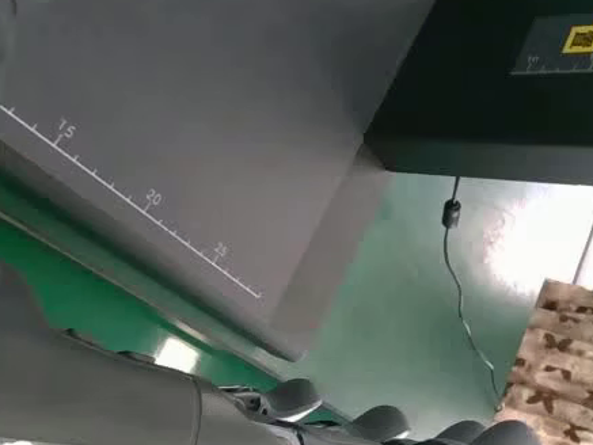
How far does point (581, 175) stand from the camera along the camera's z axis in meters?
0.273

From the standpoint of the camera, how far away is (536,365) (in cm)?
78.0

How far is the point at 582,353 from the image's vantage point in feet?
2.458

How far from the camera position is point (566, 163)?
10.69 inches

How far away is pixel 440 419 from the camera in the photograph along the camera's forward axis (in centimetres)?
46.6

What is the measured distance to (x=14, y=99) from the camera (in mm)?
202
